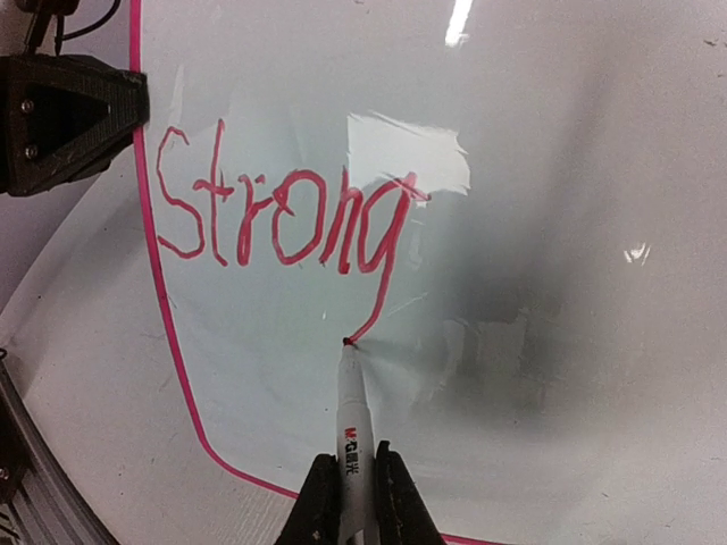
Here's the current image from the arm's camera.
Input: Which sits in front relative to the camera, the white red-tipped marker at (x=353, y=437) or pixel (x=128, y=204)?
Output: the white red-tipped marker at (x=353, y=437)
Input: Compare the depth of pixel (x=675, y=383) and pixel (x=328, y=445). Which is farther?
Output: pixel (x=328, y=445)
Input: How far into the scene is pixel (x=549, y=233), counting from the camera? A rough figure will do.
Output: around 11 cm
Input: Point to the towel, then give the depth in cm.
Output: I can't spot any towel.
